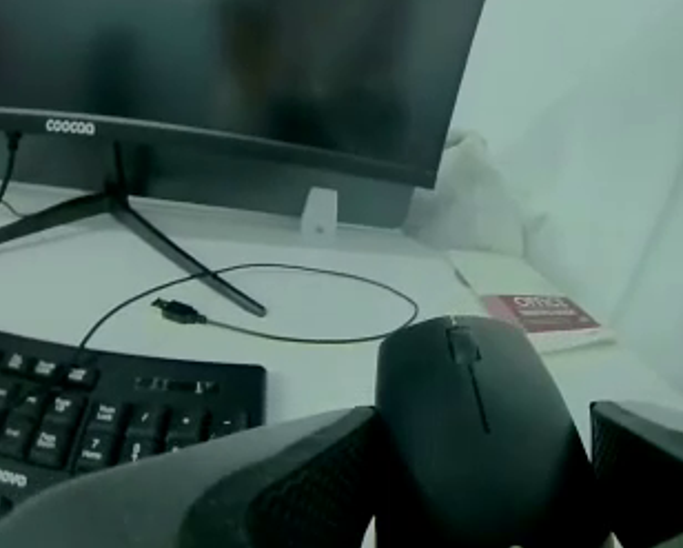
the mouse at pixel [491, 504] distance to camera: 7 cm
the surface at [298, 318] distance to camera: 27 cm
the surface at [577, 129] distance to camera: 38 cm
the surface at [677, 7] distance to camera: 20 cm
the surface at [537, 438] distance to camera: 8 cm
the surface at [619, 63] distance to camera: 29 cm
